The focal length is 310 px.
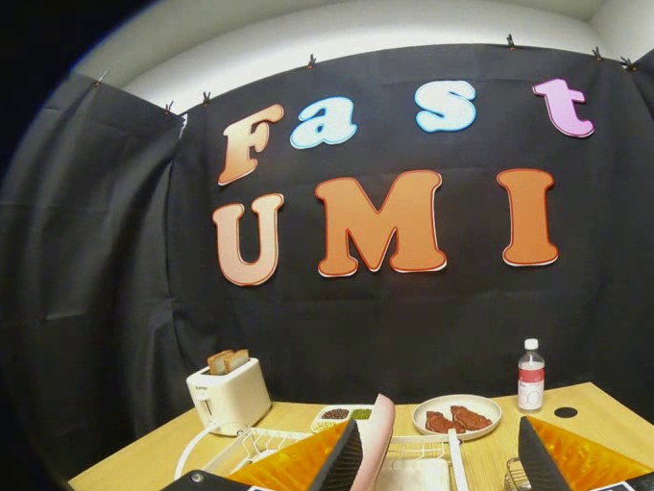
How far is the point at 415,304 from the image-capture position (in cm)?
76.0

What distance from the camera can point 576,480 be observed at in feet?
0.148

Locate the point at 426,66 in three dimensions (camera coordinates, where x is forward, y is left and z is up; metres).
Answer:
(0.871, -0.257, 0.710)

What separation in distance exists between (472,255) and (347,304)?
1.176ft

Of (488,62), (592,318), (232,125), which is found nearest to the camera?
(592,318)

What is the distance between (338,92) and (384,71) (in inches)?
6.84

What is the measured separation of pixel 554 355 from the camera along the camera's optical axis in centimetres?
60.6

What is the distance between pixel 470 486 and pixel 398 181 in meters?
0.808

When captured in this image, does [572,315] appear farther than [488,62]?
No

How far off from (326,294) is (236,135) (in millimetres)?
746

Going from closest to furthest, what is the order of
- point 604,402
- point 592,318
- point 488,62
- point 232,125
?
point 604,402
point 592,318
point 488,62
point 232,125

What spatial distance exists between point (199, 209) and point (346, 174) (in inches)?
21.90

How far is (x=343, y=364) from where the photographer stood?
80.8cm

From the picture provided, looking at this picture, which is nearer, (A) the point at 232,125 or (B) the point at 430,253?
(B) the point at 430,253

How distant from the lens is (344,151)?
902 mm

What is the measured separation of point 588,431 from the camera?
326 millimetres

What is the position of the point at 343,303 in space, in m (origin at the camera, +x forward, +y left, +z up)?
(0.829, -0.041, -0.174)

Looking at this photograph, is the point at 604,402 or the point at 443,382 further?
the point at 443,382

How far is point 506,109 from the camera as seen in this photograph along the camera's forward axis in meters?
0.753

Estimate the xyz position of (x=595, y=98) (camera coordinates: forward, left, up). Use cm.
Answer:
(65.0, -78.8, 63.4)

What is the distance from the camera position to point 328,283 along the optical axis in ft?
2.791

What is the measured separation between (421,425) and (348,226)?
23.37 inches

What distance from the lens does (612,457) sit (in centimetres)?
4.8
